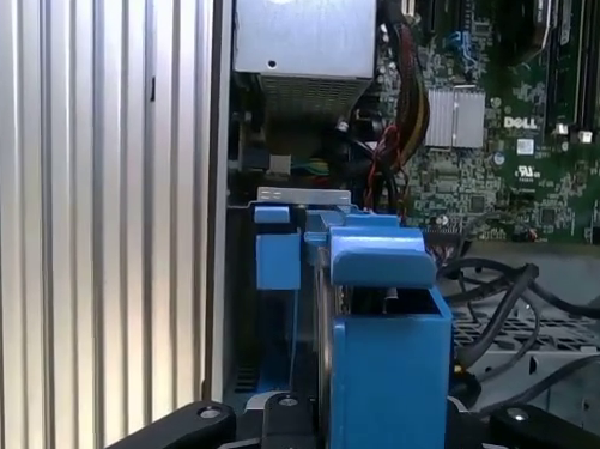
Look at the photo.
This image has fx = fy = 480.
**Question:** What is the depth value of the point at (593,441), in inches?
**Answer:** 3.6 inches.

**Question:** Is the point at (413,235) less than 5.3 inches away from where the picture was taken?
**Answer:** Yes.

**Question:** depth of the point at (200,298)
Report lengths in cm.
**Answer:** 38.2 centimeters.

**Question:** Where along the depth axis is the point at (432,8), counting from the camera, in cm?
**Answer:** 34.9 centimeters.

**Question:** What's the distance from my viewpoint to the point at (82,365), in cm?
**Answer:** 38.1 centimeters.

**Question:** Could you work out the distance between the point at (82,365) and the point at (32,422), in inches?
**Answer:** 2.4 inches.

